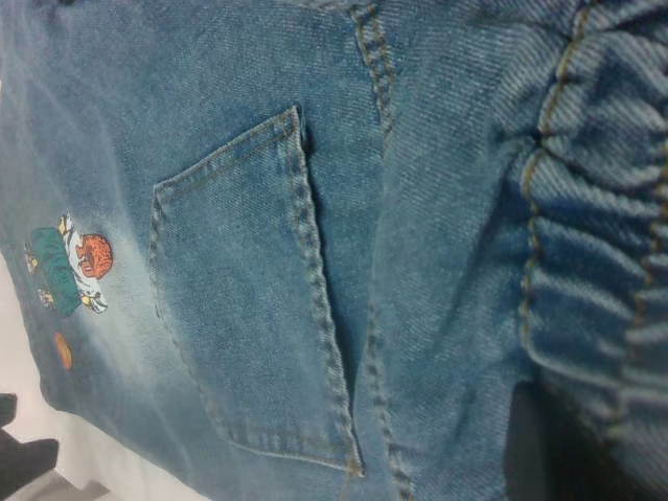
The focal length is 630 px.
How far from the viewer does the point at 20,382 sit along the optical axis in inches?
22.00

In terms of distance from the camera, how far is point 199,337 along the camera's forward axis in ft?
0.91

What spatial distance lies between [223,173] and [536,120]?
5.14 inches

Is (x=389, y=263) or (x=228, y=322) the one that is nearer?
(x=389, y=263)

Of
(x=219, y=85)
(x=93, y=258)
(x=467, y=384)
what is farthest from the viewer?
(x=93, y=258)

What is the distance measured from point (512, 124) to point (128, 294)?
0.25 m

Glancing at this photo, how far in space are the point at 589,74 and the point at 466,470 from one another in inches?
3.98

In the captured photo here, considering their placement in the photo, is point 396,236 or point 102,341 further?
point 102,341

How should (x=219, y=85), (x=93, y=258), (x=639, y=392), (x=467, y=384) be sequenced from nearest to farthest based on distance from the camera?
(x=639, y=392), (x=467, y=384), (x=219, y=85), (x=93, y=258)

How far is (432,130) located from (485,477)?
0.286 feet

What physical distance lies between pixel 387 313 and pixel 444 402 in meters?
0.03

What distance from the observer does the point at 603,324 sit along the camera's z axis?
12.9cm

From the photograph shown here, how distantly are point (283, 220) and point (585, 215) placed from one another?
0.360 ft

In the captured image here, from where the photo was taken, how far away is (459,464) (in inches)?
6.60

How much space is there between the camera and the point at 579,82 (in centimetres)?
12.3

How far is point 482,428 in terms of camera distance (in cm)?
16.0

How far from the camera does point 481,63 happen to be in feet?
0.45

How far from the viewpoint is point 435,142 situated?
151 millimetres

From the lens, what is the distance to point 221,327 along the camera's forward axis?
26.1 cm

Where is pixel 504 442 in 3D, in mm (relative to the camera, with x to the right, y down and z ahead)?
(41, 46, 153)

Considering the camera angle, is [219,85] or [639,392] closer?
[639,392]

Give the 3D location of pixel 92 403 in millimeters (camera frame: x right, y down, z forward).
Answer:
(-162, 103, 429)

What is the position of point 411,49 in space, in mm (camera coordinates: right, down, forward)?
(19, -49, 156)
